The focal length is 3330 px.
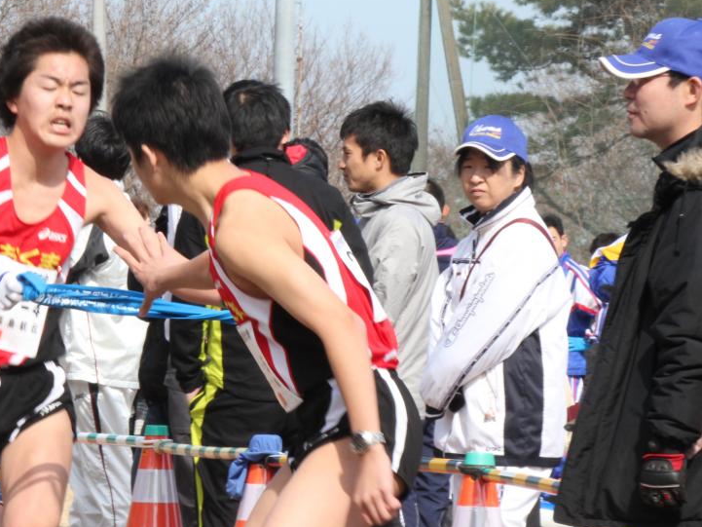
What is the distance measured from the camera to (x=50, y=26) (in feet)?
36.6

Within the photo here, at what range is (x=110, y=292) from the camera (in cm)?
993

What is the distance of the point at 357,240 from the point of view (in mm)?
13182

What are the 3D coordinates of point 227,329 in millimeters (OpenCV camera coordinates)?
(-484, 259, 13036)

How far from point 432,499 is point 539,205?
42.2 ft

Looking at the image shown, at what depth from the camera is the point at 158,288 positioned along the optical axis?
33.1 feet

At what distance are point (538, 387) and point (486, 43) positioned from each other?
19.5 metres

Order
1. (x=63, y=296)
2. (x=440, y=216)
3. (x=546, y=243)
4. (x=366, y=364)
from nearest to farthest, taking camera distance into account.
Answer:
(x=366, y=364) < (x=63, y=296) < (x=546, y=243) < (x=440, y=216)

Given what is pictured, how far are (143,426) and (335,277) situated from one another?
842 centimetres

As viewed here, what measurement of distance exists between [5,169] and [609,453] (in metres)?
2.75

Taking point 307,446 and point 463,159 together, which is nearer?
point 307,446

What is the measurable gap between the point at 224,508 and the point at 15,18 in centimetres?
5381

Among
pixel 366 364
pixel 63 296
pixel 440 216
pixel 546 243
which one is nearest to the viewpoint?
pixel 366 364

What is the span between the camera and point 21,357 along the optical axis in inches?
422

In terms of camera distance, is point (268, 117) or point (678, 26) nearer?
point (678, 26)

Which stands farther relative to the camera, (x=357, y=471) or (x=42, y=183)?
(x=42, y=183)

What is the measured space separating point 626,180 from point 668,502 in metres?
22.4

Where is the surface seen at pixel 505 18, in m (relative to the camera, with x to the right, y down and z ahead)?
(1.51, -2.39, 32.51)

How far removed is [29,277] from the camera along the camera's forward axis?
31.7 ft

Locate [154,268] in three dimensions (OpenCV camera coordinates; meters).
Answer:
(-0.61, 0.01, 10.24)

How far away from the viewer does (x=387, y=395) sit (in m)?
8.58

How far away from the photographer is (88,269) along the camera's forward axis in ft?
57.0

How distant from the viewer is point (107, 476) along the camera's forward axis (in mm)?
17967
